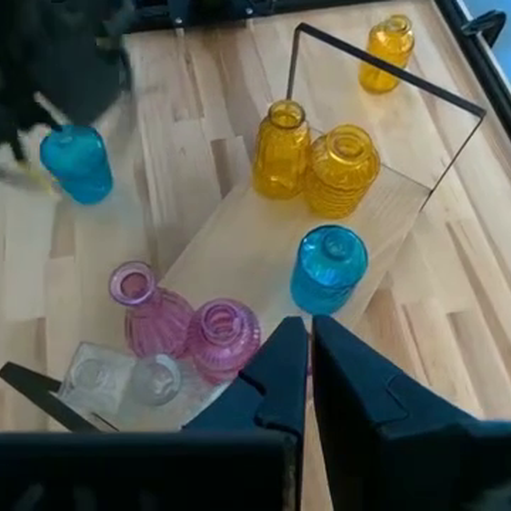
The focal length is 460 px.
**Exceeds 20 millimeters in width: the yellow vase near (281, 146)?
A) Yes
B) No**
A

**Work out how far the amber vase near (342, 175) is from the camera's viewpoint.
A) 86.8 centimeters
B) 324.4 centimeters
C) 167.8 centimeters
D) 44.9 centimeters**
D

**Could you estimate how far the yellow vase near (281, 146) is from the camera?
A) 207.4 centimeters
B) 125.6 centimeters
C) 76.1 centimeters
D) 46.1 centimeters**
D

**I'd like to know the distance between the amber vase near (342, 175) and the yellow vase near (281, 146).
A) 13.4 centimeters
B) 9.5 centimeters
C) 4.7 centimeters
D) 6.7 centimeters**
D

